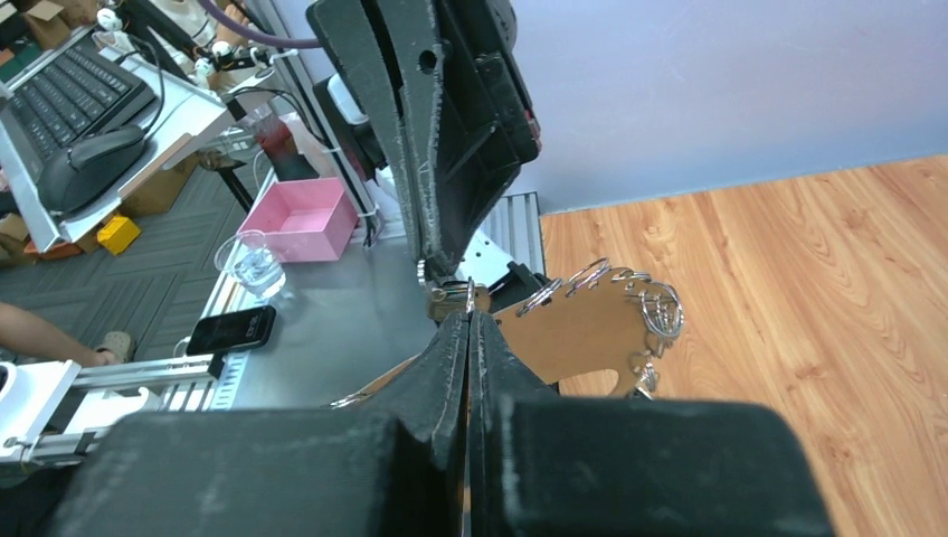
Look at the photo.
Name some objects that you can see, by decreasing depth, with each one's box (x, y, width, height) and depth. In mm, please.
1. cardboard box: [120, 154, 79, 64], 2685 mm
2. yellow box: [97, 216, 44, 39], 2524 mm
3. pink box: [238, 178, 120, 84], 926 mm
4. clear plastic cup: [215, 230, 71, 69], 806 mm
5. black smartphone: [186, 305, 90, 51], 763 mm
6. black keyboard: [10, 48, 144, 111], 543 mm
7. black computer mouse: [37, 124, 108, 91], 413 mm

